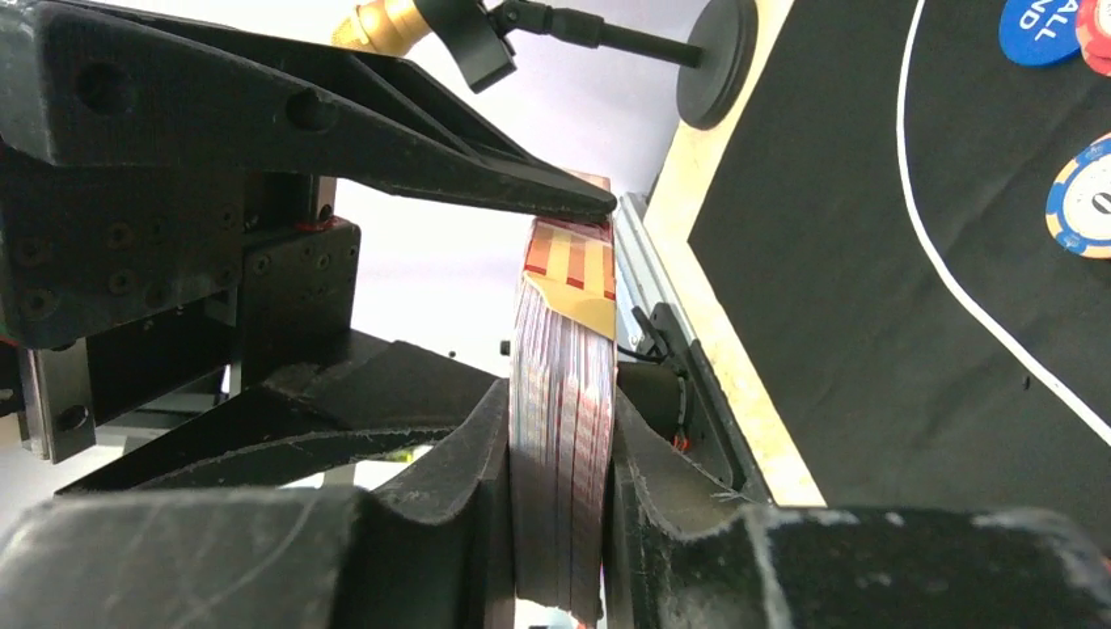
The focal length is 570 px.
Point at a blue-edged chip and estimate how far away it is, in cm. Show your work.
Pixel: (1077, 206)
Endpoints: (1078, 155), (1078, 254)
Size in the image = 254 - 155 = 99 px
Actual size: about 3.4 cm
Distance from the camera = focal length * actual size / size in the image = 570 * 3.4 / 99 = 19.6 cm
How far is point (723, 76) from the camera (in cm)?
44.5
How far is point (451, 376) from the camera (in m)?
0.188
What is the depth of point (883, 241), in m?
0.290
